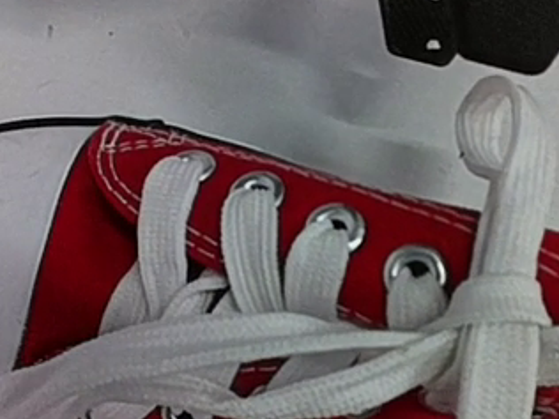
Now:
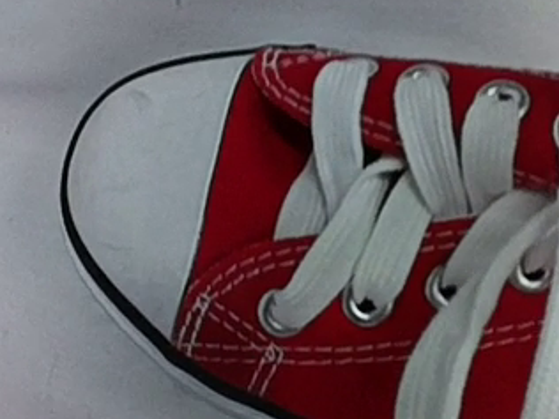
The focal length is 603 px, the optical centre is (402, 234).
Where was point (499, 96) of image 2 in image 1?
[332, 223]
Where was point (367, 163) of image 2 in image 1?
[189, 278]
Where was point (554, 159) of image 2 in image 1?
[381, 301]
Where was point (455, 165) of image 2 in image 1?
[278, 294]
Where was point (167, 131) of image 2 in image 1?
[0, 209]
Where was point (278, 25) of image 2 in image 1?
[146, 75]
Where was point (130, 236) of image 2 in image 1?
out of view
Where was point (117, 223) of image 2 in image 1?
out of view
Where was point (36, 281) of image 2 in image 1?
out of view
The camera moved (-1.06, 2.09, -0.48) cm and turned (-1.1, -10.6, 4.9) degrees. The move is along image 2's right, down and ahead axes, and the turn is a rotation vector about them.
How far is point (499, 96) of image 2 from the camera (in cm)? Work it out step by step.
Same point in image 1: (332, 223)
Lens distortion: small
With the camera's turn undone = (332, 223) rotated by (1.1, 10.6, -4.9) degrees = (443, 213)
Disparity in y = 213 - 96 = 117 px
Pixels from centre = 213 - 234 = -21 px
Depth = (focal length * move down - pixels from centre * move ahead) / disparity = (603 * 2.09 - (-21) * (-0.48)) / 117 = (1260.27 - 10.08) / 117 = 1250.19 / 117 = 10.7 cm
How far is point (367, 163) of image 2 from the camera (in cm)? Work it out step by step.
Same point in image 1: (189, 278)
Lens distortion: too large to triangulate
Depth by eye: about 11.2 cm
